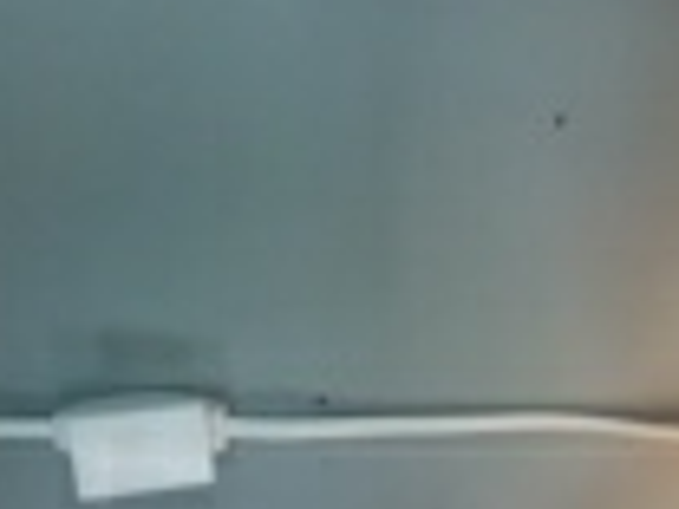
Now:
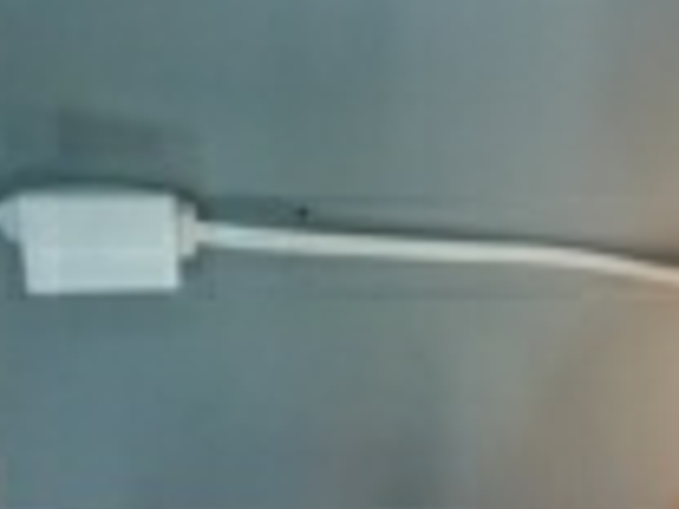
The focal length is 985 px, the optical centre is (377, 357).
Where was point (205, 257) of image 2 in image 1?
[236, 449]
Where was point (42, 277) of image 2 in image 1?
[92, 482]
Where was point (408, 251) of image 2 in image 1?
[420, 428]
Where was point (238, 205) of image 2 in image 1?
[263, 399]
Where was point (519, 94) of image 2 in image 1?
[508, 284]
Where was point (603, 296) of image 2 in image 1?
[608, 453]
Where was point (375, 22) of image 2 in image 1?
[373, 235]
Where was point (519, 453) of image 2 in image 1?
out of view
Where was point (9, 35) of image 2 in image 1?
[54, 275]
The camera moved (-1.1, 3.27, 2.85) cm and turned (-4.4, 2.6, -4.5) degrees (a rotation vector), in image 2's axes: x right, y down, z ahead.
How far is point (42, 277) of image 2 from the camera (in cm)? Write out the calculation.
In image 1: (92, 482)
Lens distortion: small
Without the rotation = (92, 482) rotated by (4.4, -2.6, 4.5) degrees = (39, 382)
Disparity in y = 382 - 277 = 105 px
Pixels from centre = 382 - 357 = 25 px
Depth = (focal length × move down - pixels from centre × move ahead) / disparity = (985 × 3.27 - 25 × 2.85) / 105 = (3220.95 - 71.25) / 105 = 3149.7 / 105 = 30.0 cm
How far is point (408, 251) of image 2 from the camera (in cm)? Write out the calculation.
In image 1: (420, 428)
Lens distortion: small
Without the rotation = (420, 428) rotated by (4.4, -2.6, 4.5) degrees = (373, 354)
Disparity in y = 354 - 251 = 103 px
Pixels from centre = 354 - 357 = -3 px
Depth = (focal length × move down - pixels from centre × move ahead) / disparity = (985 × 3.27 - (-3) × 2.85) / 103 = (3220.95 - (-8.55)) / 103 = 3229.5 / 103 = 31.4 cm
